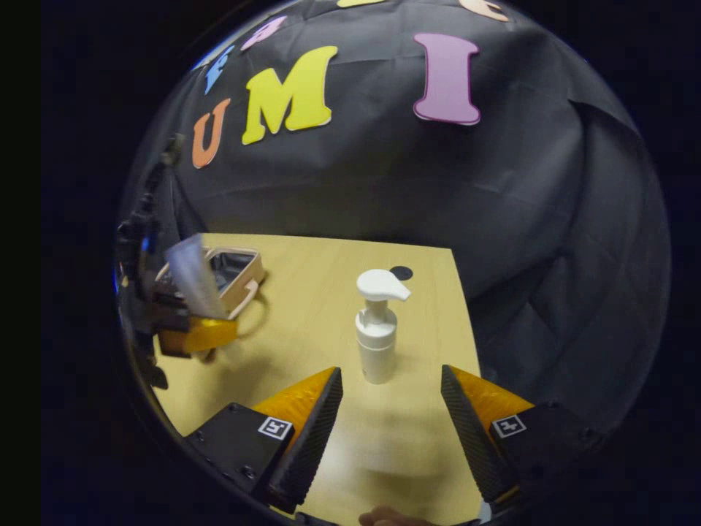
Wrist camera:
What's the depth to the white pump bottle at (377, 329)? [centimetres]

It's about 24.0 centimetres away.

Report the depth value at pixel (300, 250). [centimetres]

68.6 centimetres, roughly.

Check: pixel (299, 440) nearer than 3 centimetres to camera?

nope

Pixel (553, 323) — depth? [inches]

About 21.7 inches from the camera.

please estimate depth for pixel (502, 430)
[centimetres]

Around 5.2 centimetres.

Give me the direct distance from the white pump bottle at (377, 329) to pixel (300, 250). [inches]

Approximately 19.4 inches.

